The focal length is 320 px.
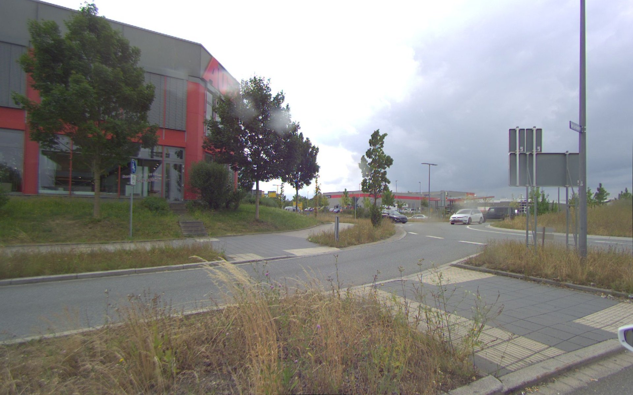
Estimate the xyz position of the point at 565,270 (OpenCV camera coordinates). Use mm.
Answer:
(4874, 1336, 6410)

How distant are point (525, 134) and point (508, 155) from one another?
0.71m

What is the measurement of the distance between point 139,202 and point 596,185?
73334 mm

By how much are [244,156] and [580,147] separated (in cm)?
1384

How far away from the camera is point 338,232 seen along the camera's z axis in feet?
50.5

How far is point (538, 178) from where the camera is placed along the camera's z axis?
8.90m

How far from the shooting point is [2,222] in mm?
12284

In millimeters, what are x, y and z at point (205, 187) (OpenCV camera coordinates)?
(-7177, -758, 20507)

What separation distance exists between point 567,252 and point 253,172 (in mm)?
15657

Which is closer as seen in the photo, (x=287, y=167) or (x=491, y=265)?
(x=491, y=265)

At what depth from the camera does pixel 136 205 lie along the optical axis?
59.9 feet

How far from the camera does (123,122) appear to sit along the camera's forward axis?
13.5 metres

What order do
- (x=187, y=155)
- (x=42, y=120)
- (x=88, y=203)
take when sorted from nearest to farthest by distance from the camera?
(x=42, y=120) → (x=88, y=203) → (x=187, y=155)

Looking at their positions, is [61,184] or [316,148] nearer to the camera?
[61,184]

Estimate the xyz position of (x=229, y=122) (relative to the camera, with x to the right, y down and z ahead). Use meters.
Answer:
(-4.58, -3.80, 16.66)

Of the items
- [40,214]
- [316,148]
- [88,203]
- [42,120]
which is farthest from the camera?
[316,148]

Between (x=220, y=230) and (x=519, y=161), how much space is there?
12.2 meters

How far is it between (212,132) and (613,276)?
55.3 feet

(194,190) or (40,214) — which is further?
(194,190)

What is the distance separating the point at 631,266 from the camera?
5.85m

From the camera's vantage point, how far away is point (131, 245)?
980cm

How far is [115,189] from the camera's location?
2016 cm

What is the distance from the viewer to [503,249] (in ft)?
27.3
